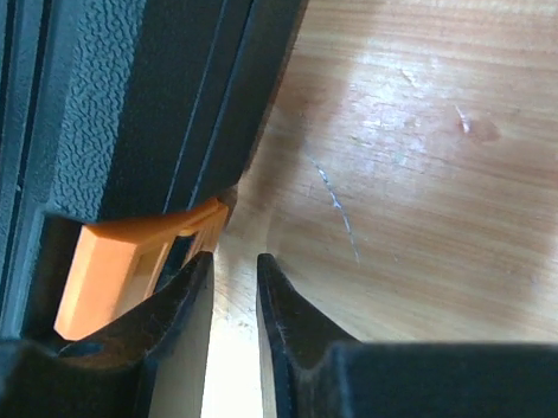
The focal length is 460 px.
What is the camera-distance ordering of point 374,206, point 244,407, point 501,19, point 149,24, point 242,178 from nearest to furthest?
point 149,24 < point 501,19 < point 374,206 < point 242,178 < point 244,407

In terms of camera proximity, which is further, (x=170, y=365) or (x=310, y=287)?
(x=310, y=287)

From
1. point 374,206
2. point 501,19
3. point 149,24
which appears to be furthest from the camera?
point 374,206

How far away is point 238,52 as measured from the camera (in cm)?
10.3

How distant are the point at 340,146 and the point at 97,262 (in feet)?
0.237

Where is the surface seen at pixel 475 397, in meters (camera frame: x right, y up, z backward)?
(0.013, -0.013, -0.032)

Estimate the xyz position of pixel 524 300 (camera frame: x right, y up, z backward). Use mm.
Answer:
(60, -22, -116)

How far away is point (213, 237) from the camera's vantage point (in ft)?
0.484

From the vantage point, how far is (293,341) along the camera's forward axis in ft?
0.260

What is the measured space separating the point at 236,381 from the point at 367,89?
0.115m

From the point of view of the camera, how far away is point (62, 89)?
0.089 metres

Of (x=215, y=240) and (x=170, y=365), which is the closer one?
(x=170, y=365)

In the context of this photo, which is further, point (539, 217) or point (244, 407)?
point (244, 407)

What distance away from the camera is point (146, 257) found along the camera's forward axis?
0.115 m

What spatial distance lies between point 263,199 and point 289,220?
11mm

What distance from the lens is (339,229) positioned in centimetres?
13.8

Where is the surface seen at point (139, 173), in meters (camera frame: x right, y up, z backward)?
(-0.031, 0.008, -0.100)

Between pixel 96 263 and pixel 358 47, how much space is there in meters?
0.087

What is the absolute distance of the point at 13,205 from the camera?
0.357 feet

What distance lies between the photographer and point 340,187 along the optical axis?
0.135m

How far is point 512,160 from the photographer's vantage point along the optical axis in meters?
0.111

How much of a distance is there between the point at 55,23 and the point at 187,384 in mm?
84

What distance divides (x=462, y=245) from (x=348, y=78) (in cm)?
5.3
